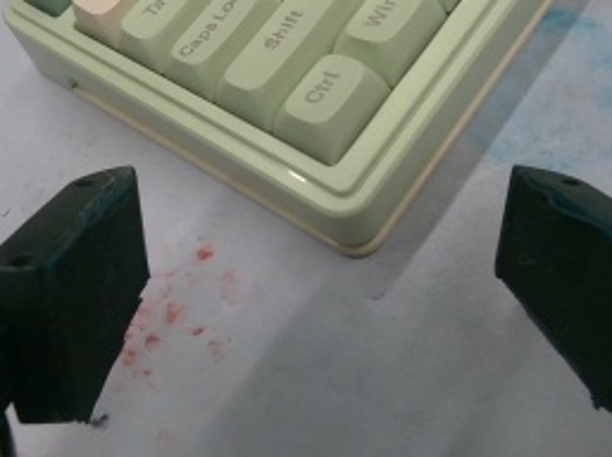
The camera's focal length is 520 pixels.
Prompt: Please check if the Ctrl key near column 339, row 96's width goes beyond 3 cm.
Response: No

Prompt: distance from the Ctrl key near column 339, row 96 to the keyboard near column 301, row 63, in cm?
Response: 1.5 cm

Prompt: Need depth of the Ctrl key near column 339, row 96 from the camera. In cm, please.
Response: 11.0 cm

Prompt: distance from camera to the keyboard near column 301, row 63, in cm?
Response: 11.9 cm

